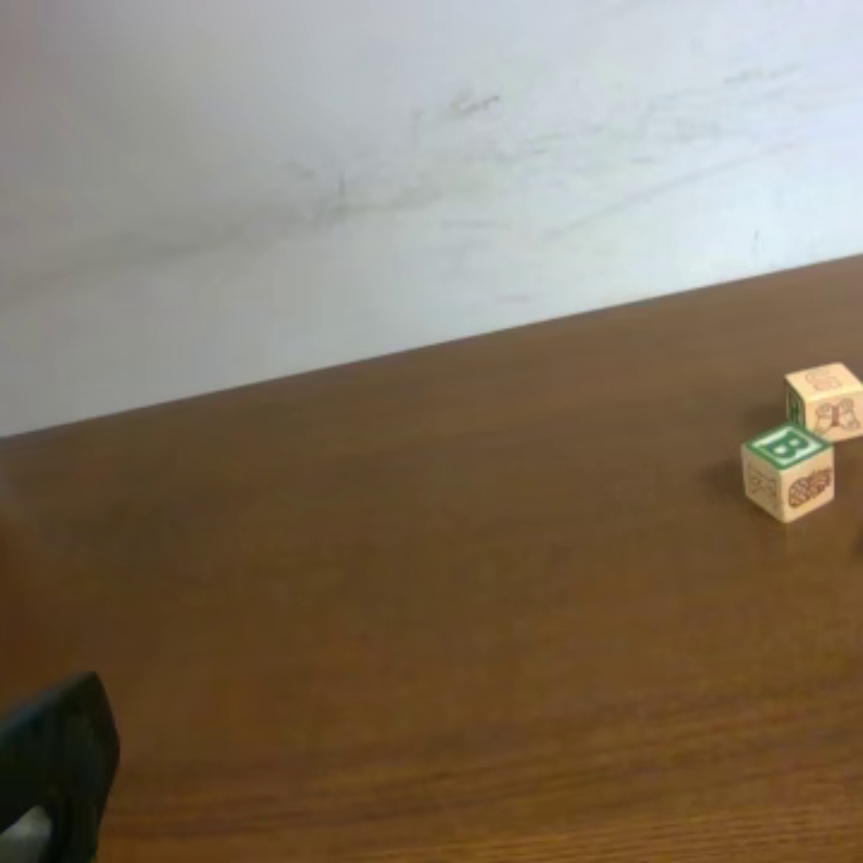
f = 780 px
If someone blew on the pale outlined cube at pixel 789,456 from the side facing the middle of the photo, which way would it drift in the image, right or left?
right
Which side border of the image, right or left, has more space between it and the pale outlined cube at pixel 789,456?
left
